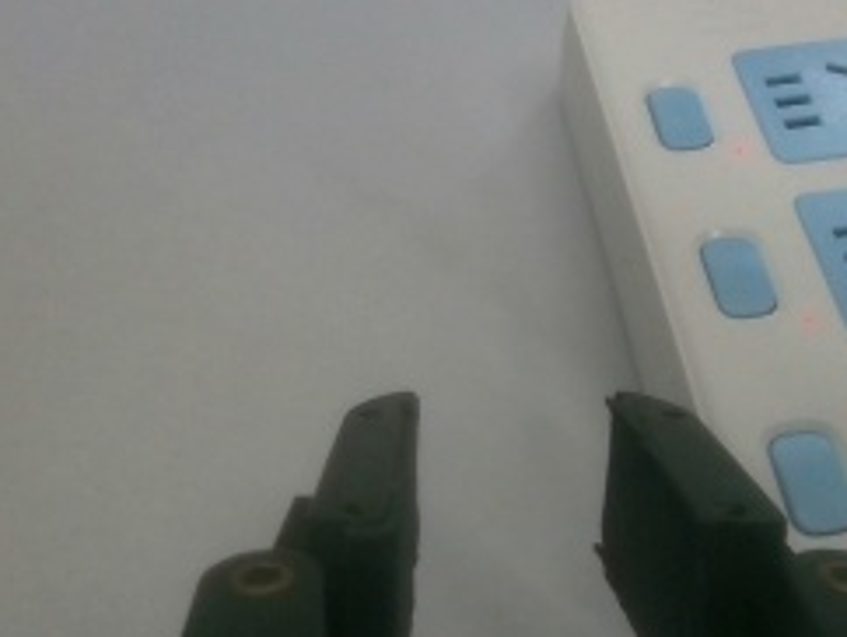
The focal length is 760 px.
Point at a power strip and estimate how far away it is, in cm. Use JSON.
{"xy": [838, 323], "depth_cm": 14.0}
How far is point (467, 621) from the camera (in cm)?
14.9
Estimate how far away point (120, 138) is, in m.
0.204
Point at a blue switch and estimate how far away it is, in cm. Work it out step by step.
Pixel: (817, 488)
Endpoints: (796, 430), (831, 533)
Size in the image = sqrt((831 - 796)**2 + (533 - 430)**2) = 109 px
Physical size ~ 1.8 cm
Depth = focal length * physical size / size in the image = 760 * 1.8 / 109 = 12.6 cm
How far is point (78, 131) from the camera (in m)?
0.206
